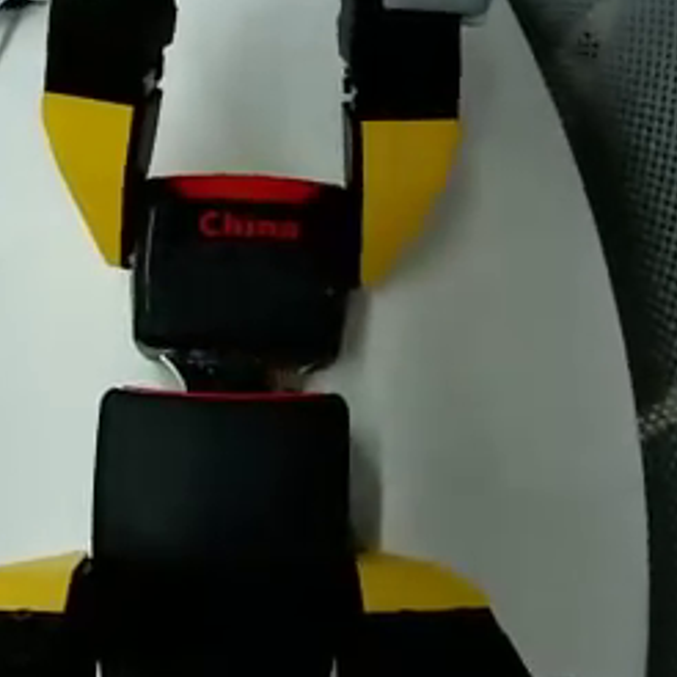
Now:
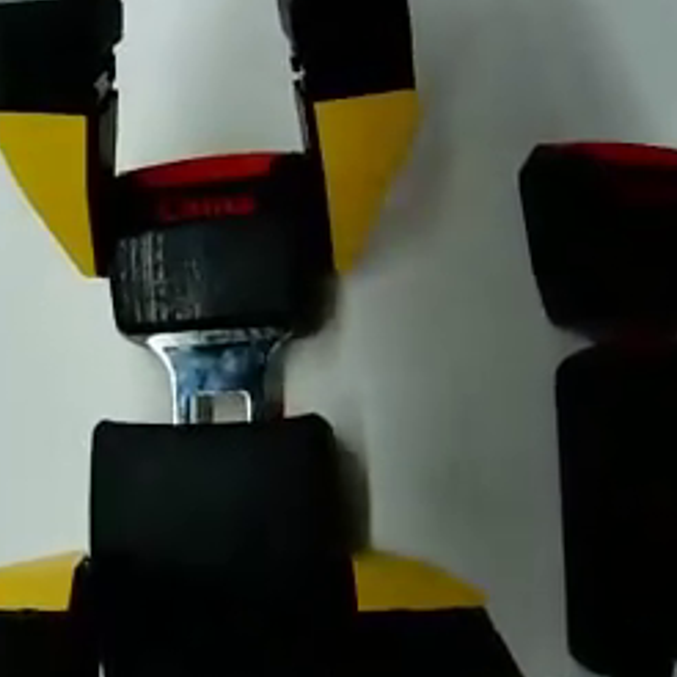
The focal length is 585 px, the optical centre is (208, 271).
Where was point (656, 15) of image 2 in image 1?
hidden
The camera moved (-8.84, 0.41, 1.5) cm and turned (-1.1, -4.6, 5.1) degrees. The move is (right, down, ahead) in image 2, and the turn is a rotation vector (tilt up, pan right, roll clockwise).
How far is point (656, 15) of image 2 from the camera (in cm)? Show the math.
In image 1: hidden, so can't triangulate
Depth ≈ 16.5 cm
